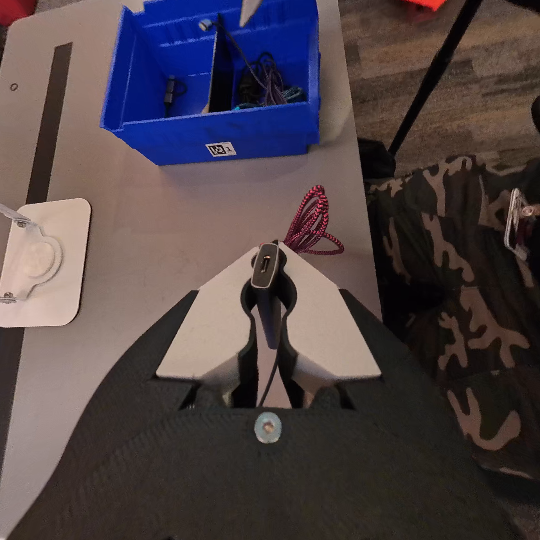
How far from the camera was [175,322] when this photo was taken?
0.261 feet

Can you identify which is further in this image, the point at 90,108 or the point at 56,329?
the point at 90,108

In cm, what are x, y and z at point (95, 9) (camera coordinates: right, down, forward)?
(-39.4, -58.7, 51.0)

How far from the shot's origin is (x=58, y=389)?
355 mm

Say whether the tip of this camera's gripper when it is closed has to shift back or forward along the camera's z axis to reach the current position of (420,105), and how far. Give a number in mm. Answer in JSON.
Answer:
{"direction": "forward", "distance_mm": 424}

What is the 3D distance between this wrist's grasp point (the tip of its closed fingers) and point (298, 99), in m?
0.354

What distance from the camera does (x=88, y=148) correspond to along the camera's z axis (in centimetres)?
43.8

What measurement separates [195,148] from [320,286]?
1.148 feet

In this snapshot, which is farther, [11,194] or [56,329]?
[11,194]

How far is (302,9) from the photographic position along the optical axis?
0.336m

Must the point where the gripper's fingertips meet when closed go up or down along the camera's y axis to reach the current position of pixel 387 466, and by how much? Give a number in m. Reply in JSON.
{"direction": "down", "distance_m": 0.053}

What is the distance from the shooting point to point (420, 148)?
3.485 ft

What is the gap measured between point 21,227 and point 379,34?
1741 millimetres

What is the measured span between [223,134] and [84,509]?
14.22 inches

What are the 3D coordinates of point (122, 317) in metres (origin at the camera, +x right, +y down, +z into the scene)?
(-0.235, 0.076, 0.361)

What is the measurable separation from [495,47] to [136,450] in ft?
6.177

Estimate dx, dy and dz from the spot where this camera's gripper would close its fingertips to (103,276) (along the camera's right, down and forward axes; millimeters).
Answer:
(-281, 27, 229)

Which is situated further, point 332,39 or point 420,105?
point 420,105

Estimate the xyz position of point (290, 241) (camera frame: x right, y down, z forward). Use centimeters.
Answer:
(1.6, -2.3, 17.9)

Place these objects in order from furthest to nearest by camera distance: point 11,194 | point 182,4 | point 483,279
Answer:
point 11,194, point 182,4, point 483,279

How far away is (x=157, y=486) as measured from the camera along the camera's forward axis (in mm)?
41

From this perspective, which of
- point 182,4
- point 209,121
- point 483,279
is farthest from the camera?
point 182,4

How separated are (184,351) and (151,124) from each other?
0.338m

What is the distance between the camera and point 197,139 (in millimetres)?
331

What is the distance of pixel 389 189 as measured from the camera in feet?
1.327

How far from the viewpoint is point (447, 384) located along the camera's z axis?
0.307m

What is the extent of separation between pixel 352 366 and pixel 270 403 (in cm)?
28.3
